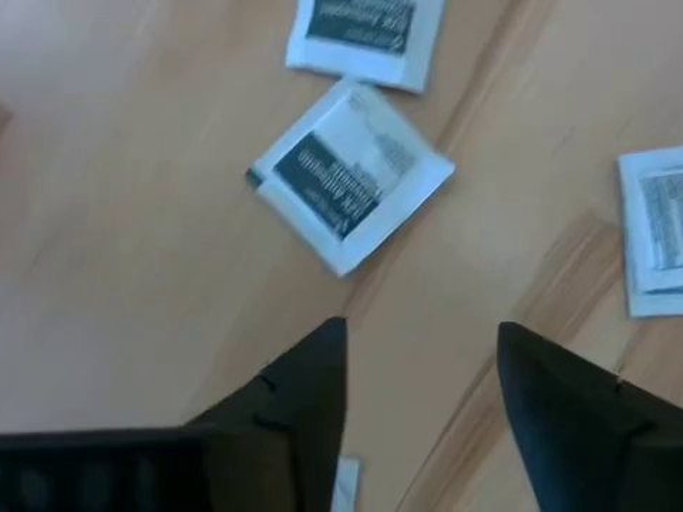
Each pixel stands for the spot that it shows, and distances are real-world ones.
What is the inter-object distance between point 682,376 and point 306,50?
18.6cm

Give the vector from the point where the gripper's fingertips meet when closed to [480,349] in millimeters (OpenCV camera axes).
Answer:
(31, 15, 59)

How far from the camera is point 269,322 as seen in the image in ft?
0.569

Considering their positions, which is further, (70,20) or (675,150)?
(70,20)

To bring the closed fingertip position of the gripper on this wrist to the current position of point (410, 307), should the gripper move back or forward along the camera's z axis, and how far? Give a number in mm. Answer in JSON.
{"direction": "forward", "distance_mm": 61}

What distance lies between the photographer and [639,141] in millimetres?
162

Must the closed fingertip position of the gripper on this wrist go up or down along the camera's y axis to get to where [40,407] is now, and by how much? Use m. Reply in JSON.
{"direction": "down", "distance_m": 0.036}

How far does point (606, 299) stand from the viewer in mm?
163

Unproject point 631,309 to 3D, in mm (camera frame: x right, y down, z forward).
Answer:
(108, 20, 161)

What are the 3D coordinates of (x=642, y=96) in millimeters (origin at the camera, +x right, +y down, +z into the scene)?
(113, -60, 162)

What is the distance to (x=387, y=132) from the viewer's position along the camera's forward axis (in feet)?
0.556

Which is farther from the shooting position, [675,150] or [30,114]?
[30,114]

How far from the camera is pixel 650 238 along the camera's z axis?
0.160 meters

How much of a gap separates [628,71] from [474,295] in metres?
0.102

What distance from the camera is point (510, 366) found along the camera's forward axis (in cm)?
9.4

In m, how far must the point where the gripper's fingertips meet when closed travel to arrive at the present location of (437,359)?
0.064

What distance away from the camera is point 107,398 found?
178 mm

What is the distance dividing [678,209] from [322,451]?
160mm

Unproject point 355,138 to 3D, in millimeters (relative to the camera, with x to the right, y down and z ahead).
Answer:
(5, -43, 170)

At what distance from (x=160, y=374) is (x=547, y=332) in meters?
0.144

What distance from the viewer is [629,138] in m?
0.163

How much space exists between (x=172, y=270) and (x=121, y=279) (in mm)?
19

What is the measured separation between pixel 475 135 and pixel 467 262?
4.7cm

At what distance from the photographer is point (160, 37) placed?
178 millimetres
